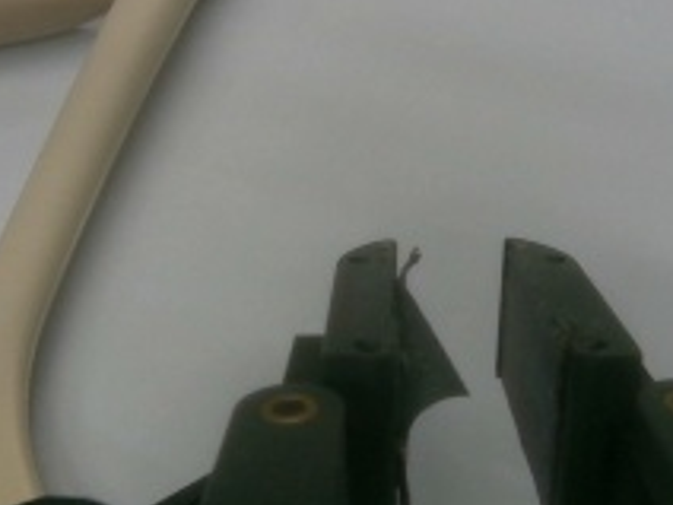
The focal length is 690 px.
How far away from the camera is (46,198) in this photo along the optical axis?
14.2 cm

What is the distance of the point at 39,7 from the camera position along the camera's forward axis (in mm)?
161

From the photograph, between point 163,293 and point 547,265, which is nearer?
point 547,265

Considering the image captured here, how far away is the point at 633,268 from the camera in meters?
0.16

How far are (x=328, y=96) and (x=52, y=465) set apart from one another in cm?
10.1

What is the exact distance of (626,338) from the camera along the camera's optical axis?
7.3cm

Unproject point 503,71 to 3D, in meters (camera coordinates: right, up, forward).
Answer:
(0.043, 0.046, 0.174)

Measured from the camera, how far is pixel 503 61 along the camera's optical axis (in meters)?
0.17

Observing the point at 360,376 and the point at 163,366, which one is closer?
the point at 360,376

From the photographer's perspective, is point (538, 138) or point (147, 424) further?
point (538, 138)

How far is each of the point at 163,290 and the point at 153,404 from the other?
24 mm

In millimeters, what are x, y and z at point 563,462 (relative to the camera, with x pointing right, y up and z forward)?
(25, -23, 74)

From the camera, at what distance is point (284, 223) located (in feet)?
0.52

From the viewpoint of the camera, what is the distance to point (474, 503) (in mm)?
138

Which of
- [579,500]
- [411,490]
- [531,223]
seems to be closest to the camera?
[579,500]

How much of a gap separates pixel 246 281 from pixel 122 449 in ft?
0.14

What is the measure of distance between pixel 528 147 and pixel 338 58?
2.06 inches

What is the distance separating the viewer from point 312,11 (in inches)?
7.01

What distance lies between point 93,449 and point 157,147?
2.67 inches

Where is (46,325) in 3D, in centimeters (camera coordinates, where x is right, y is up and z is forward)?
(-6.0, -1.5, 14.9)

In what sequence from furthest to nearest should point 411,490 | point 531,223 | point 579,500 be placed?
point 531,223, point 411,490, point 579,500

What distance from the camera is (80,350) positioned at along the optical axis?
0.484 ft
